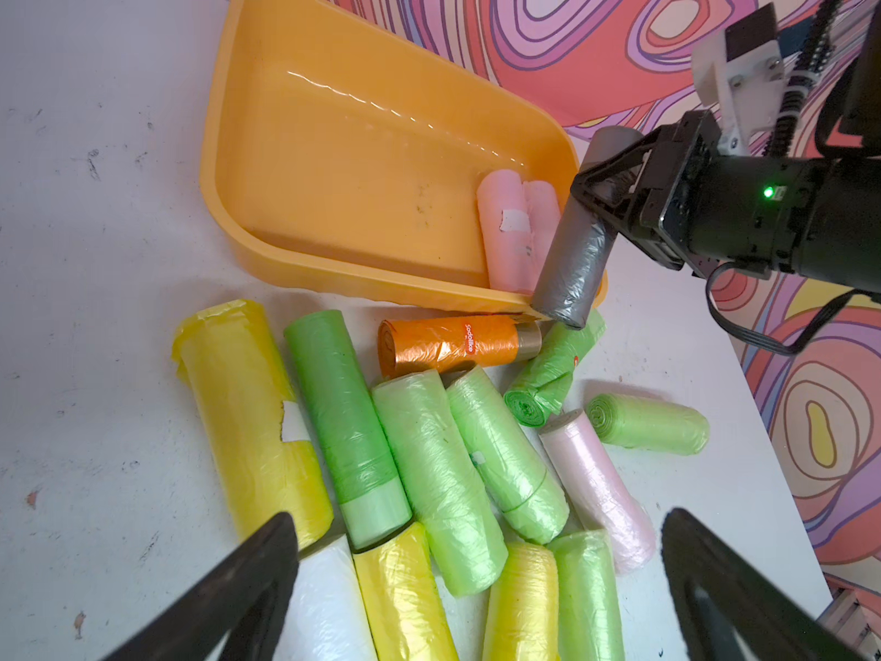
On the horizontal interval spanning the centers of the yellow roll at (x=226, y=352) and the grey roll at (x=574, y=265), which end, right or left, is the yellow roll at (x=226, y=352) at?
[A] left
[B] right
A

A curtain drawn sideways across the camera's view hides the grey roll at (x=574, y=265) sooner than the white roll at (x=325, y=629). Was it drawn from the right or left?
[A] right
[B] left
A

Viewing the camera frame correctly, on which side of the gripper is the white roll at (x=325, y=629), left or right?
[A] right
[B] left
B

